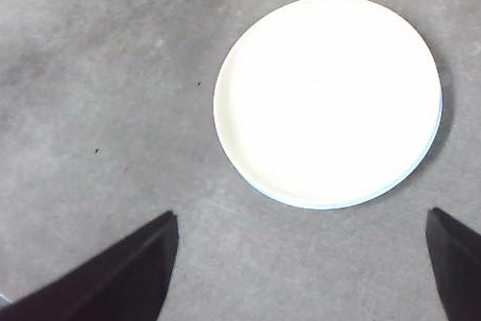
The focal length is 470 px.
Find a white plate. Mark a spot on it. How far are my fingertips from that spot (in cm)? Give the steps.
Where the fingertips would meet: at (305, 224), depth ≈ 12.3 cm
White plate: at (328, 101), depth ≈ 44.1 cm
Ahead = object depth - fingertip depth = 44.1 - 12.3 = 31.8 cm
Right of the fingertips ≈ 2.4 cm
Down from the fingertips ≈ -4.0 cm
Total distance = sqrt(ahead^2 + right^2 + down^2) = sqrt(31.8^2 + 2.4^2 + (-4.0)^2) = 32.1 cm
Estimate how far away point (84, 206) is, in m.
0.45
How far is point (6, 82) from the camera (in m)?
0.55
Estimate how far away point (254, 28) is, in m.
0.49
